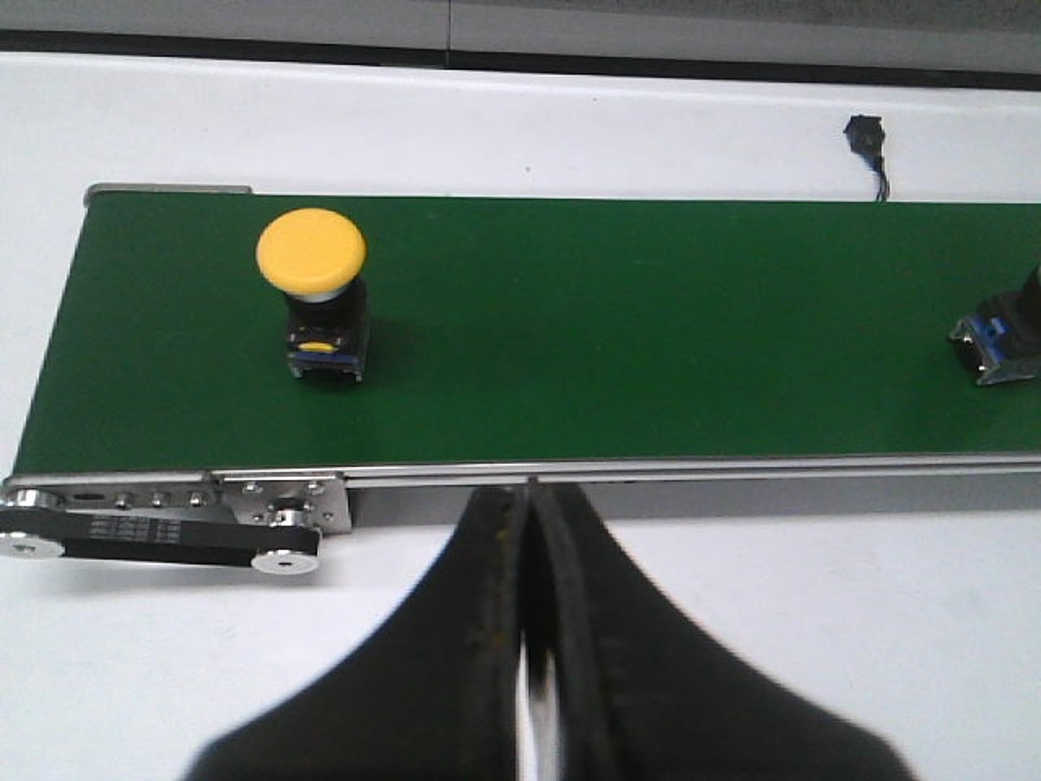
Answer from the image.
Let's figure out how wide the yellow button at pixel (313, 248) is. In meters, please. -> About 0.038 meters, judging by the image.
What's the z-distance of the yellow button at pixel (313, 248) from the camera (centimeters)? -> Close to 28.8 centimeters.
